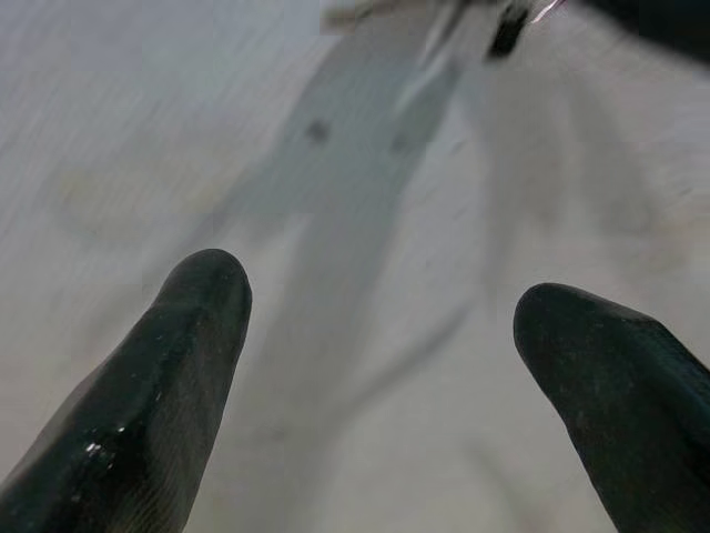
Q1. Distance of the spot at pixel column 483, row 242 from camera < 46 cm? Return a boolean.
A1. True

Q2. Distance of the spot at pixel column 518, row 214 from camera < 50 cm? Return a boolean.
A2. True

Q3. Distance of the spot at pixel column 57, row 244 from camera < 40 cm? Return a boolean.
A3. True

